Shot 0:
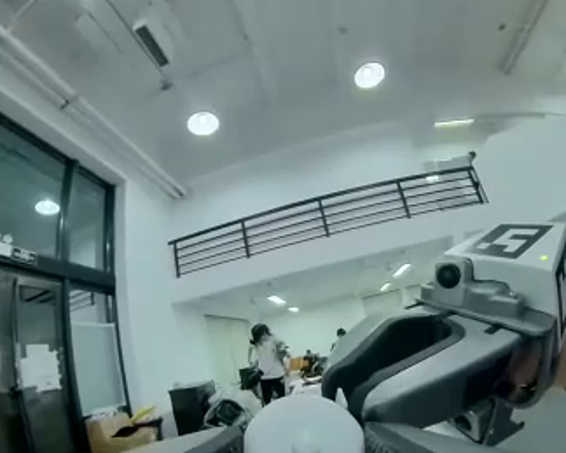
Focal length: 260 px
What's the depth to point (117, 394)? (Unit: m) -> about 3.08 meters
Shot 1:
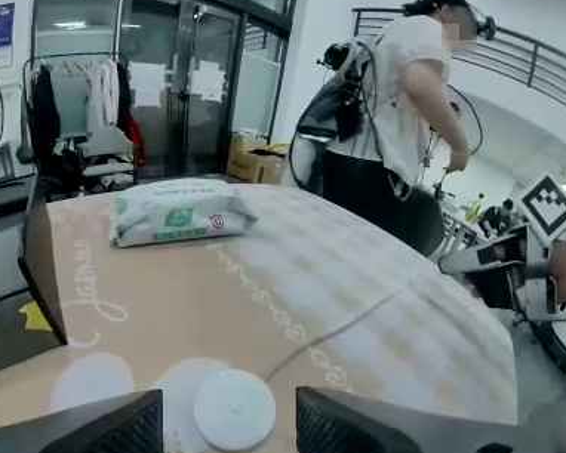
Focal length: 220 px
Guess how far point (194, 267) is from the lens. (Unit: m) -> about 0.23 meters
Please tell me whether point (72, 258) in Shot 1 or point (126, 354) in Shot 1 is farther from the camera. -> point (72, 258) in Shot 1
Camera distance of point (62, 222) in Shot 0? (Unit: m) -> about 3.39 meters
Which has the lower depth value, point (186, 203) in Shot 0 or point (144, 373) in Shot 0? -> point (144, 373) in Shot 0
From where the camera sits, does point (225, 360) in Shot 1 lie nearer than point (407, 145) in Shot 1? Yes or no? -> yes
